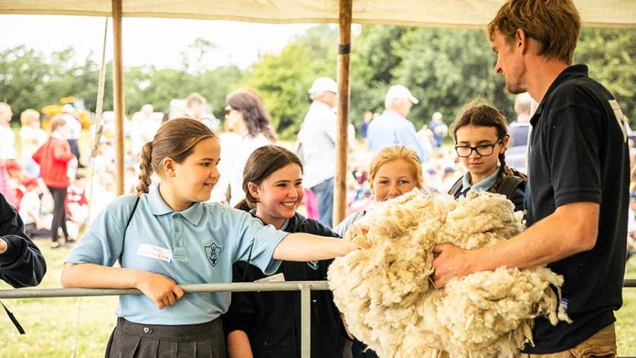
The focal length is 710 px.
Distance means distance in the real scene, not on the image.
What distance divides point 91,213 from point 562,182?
27.5ft

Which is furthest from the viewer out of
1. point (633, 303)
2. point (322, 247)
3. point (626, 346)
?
point (633, 303)

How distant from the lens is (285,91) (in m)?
18.6

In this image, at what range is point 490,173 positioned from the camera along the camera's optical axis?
3.72 m

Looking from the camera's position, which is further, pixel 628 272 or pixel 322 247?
pixel 628 272

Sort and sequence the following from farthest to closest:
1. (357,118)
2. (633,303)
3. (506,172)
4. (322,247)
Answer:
(357,118) > (633,303) > (506,172) > (322,247)

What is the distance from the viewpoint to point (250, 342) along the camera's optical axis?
3.04 m

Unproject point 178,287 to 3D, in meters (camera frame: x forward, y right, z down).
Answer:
(2.54, -0.50, 0.39)

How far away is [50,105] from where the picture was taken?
1545 centimetres

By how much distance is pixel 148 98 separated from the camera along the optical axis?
57.9ft

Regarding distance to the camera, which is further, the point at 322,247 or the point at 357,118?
the point at 357,118

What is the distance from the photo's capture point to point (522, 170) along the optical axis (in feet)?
25.7

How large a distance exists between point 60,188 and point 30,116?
165 centimetres

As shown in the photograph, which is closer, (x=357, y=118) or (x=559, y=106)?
(x=559, y=106)

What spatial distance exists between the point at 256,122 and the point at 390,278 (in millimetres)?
6429

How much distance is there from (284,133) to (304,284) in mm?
15644

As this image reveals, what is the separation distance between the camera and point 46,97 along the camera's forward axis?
15594mm

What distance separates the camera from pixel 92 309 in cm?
814

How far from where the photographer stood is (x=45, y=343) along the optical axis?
7.11 metres

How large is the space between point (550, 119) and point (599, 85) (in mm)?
195

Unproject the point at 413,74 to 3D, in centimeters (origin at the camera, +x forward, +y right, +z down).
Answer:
(1831, 246, -269)

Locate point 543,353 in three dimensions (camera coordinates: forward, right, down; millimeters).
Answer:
(2094, 662, 514)

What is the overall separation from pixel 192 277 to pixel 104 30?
3086mm
